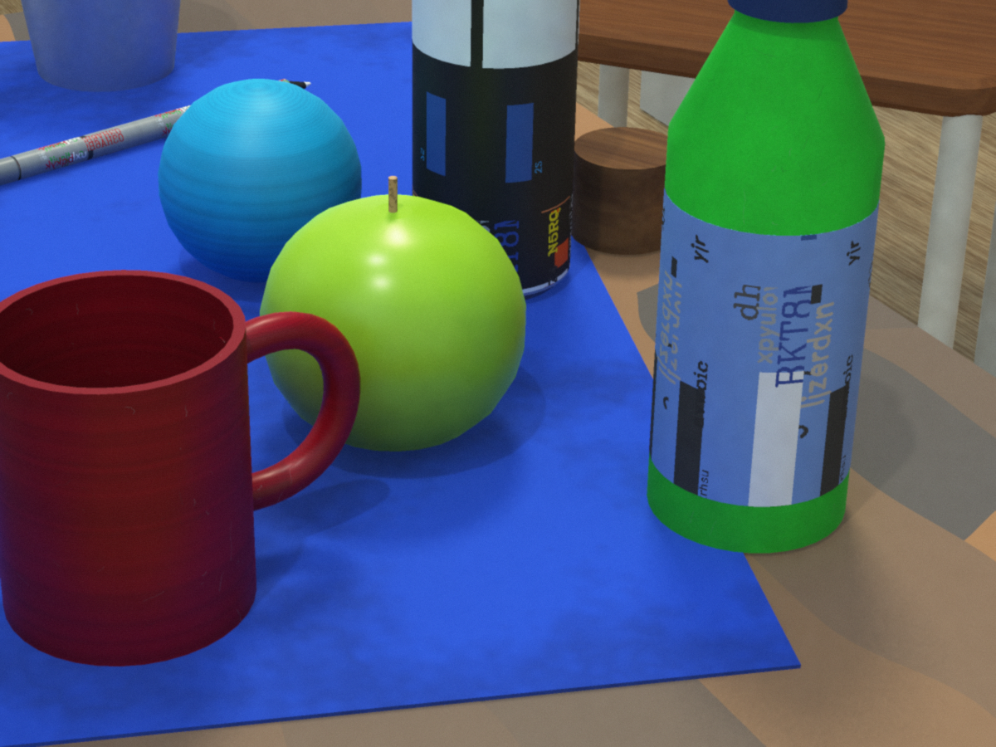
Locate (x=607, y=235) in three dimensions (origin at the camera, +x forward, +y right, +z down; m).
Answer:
(0.770, 0.038, -0.047)

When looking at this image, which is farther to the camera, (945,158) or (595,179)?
(945,158)

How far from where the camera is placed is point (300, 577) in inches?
23.48

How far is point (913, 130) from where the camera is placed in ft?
8.836

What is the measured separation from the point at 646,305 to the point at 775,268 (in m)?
0.175

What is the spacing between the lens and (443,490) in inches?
25.04

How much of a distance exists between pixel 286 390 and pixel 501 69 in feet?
0.428

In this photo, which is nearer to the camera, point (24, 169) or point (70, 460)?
point (70, 460)

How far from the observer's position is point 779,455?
0.596 m

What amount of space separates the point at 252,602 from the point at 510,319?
11.0 centimetres

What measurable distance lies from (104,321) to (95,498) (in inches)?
2.51

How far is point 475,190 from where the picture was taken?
0.715m

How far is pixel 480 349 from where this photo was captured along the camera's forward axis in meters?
0.621

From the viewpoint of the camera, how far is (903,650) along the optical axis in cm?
57.4

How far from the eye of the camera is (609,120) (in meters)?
2.121

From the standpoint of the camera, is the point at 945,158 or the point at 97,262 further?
the point at 945,158

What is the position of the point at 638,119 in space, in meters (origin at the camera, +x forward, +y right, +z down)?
(2.710, 0.170, -0.307)

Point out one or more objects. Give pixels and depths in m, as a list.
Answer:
- mug (143,461): 0.534 m
- ball (253,173): 0.706 m
